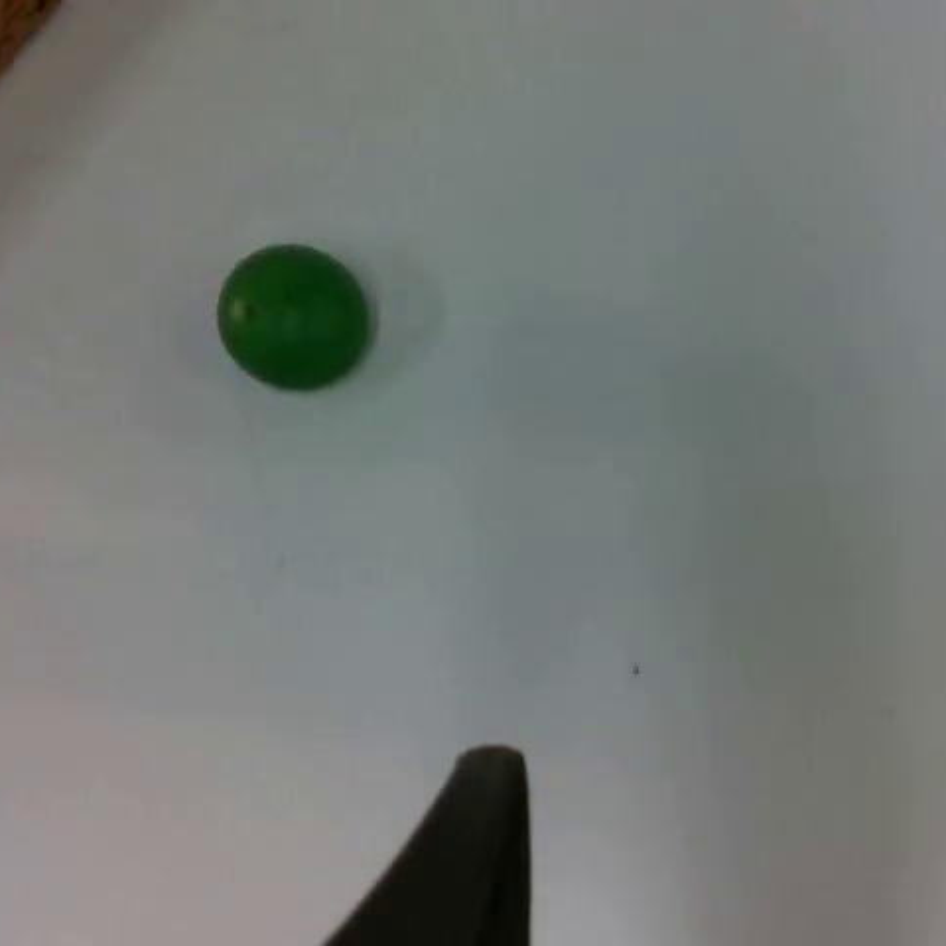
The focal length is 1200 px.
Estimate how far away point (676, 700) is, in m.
0.354
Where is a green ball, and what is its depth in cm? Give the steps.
Location: (296, 316)
Edge pixels: (217, 318), (373, 318)
Span in the image = 373 - 217 = 156 px
True span ~ 4.5 cm
Distance = focal length * true span / span in the image = 1200 * 4.5 / 156 = 34.6 cm
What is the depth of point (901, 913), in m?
0.336
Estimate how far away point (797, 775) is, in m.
0.347
